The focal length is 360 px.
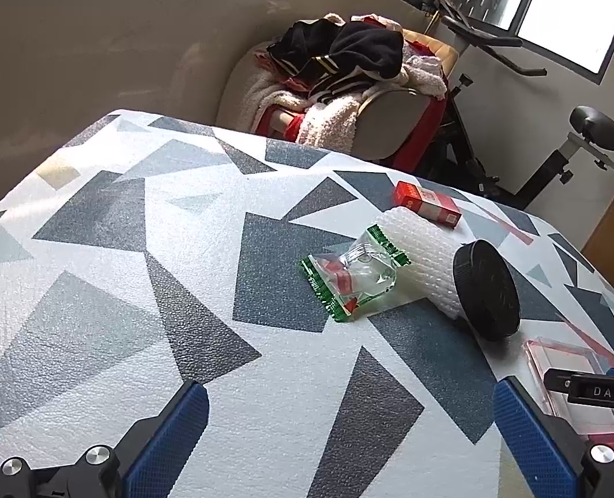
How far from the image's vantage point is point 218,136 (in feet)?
1.703

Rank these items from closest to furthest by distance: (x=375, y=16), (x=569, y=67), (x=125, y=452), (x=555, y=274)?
(x=125, y=452) < (x=555, y=274) < (x=375, y=16) < (x=569, y=67)

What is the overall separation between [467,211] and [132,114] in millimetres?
578

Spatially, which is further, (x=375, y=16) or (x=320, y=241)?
(x=375, y=16)

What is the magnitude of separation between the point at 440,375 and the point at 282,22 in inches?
50.06

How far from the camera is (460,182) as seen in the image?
1.163m

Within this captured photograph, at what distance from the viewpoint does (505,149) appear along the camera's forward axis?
129.4 centimetres

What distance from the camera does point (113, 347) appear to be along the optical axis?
0.189 metres

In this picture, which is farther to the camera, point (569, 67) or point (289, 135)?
point (569, 67)

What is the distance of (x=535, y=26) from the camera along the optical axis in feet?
3.847

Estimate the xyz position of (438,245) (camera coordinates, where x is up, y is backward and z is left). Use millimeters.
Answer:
(4, -307, -119)

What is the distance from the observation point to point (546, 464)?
64 mm

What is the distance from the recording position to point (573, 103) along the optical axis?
1024 millimetres

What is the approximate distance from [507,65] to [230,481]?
63.67 inches

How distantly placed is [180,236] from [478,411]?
10.85 inches

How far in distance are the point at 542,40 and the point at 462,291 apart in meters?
1.661

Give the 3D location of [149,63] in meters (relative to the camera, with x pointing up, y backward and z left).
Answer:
(0.588, -0.928, 0.506)

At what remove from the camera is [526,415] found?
0.080 m

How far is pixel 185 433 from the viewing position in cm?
9.3

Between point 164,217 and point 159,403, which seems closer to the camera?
point 159,403

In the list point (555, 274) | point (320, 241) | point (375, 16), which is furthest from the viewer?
point (375, 16)

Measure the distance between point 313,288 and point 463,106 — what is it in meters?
1.492

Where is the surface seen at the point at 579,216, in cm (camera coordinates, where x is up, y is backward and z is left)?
(15.2, -106.3, -102.8)
